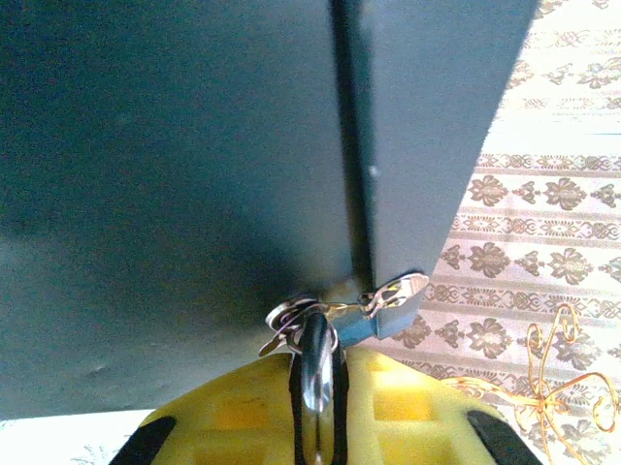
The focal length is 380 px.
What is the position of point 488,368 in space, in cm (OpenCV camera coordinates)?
(29.4, 22.8, 63.1)

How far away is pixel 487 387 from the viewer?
608 mm

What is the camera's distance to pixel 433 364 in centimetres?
64.8

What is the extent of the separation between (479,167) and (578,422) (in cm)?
47.0

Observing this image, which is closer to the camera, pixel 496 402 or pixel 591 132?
pixel 496 402

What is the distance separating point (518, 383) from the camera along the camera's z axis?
61.6cm

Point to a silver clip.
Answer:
(393,291)

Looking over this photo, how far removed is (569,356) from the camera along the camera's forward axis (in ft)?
2.023

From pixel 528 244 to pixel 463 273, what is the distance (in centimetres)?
13.1

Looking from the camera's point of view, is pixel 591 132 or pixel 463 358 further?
pixel 591 132

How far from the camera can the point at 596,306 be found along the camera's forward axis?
63.6 cm

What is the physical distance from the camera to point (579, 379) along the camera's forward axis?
23.36 inches

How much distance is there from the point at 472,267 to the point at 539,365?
0.192m

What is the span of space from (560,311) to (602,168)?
0.297 metres

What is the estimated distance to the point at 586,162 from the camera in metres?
0.723

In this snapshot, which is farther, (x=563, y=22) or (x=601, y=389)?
(x=601, y=389)

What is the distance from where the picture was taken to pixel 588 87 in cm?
63.3

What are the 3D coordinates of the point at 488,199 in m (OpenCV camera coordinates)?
(0.340, -0.066, 0.733)
